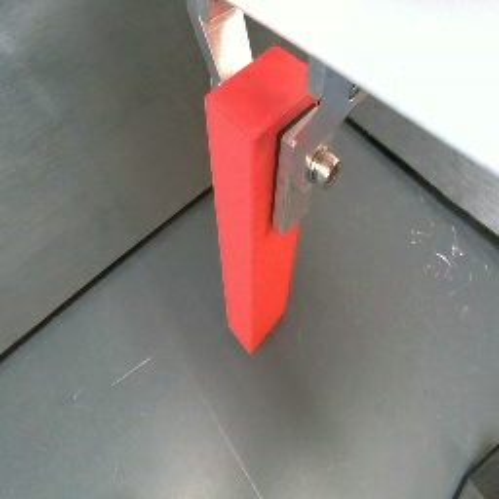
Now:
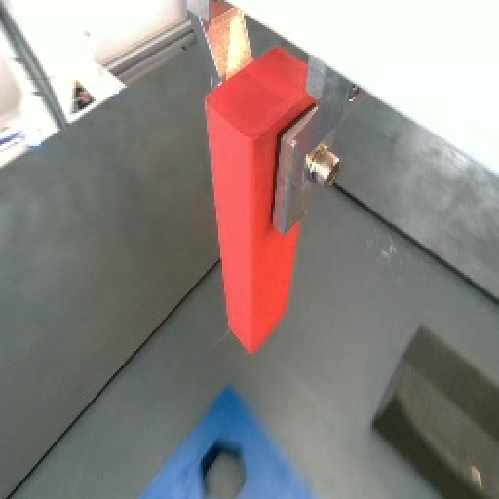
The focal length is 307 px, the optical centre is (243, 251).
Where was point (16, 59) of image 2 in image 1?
out of view
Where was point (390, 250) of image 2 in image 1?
[453, 253]
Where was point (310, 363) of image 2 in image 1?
[283, 450]
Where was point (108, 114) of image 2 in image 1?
out of view
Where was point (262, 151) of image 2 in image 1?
moved
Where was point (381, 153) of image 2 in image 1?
hidden
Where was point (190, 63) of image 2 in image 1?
out of view
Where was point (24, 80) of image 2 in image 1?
out of view
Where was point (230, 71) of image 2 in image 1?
moved
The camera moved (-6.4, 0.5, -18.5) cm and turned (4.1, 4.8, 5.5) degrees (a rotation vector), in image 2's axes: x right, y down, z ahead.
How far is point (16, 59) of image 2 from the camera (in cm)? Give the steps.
Same point in image 1: out of view, so can't triangulate
Depth by eye ≈ 39.4 cm
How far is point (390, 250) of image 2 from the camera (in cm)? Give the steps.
Same point in image 1: (453, 253)
Lens distortion: small
Corrected for the turn = (453, 253) rotated by (-4.1, -4.8, -5.5) degrees = (418, 256)
Disparity in x = 418 - 390 = 28 px
Pixels from centre = 418 - 243 = 175 px
Depth = (focal length * move right - pixels from centre * move ahead) / disparity = (307 * (-6.4) - 175 * (-18.5)) / 28 = (-1964.8 - (-3237.5)) / 28 = 1272.7 / 28 = 45.5 cm
